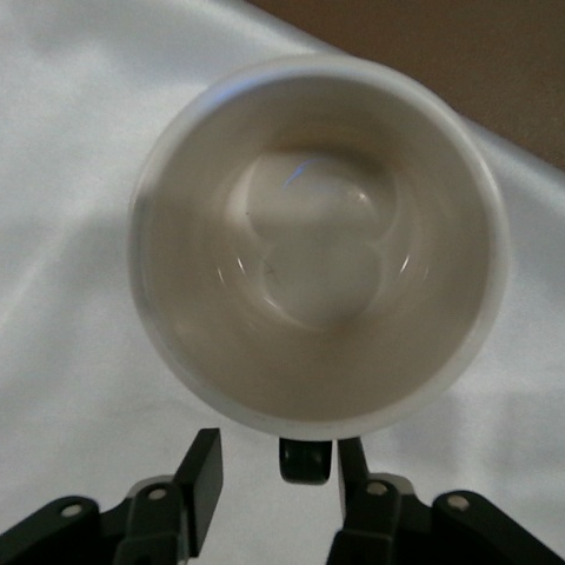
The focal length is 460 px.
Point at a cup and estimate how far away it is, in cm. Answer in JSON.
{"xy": [318, 253], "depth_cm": 19.6}
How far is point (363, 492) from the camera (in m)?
0.114
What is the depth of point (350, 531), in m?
0.093
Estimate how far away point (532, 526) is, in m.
0.214
